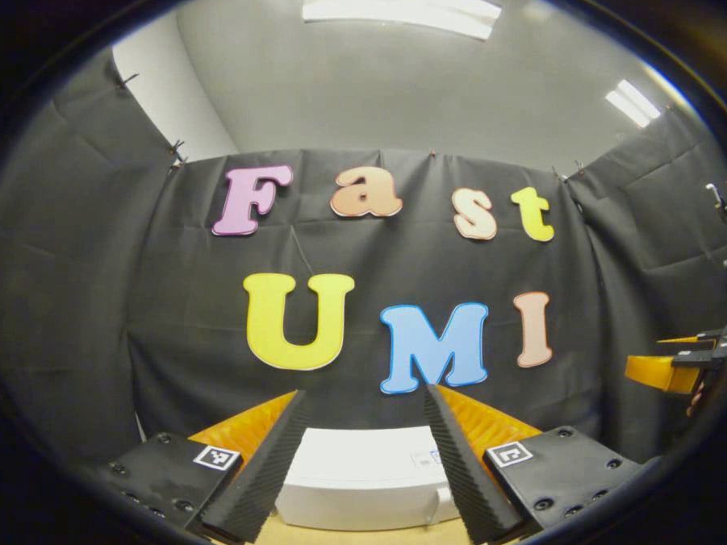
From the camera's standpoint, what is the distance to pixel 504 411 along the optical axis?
0.68 meters

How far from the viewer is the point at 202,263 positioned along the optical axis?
0.77m

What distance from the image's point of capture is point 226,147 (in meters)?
2.08

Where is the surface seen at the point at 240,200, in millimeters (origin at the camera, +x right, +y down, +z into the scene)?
(-476, -317, 881)

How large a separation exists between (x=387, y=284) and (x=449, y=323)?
0.25 metres

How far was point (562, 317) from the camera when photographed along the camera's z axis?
0.80 meters

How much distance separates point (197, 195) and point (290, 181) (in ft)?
1.33

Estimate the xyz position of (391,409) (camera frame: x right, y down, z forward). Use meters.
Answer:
(0.088, 0.487, 0.697)

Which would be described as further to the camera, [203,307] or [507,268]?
[507,268]

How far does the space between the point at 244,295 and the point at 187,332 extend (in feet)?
0.82

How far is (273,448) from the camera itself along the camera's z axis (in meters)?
0.07

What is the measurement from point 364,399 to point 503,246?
80.8 cm

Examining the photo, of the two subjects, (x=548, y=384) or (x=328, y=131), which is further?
(x=328, y=131)

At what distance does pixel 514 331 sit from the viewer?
0.79 meters

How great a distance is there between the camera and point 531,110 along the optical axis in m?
1.53

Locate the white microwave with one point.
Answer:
(365, 476)

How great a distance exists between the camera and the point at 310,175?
0.96 m

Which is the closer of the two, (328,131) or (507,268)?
(507,268)
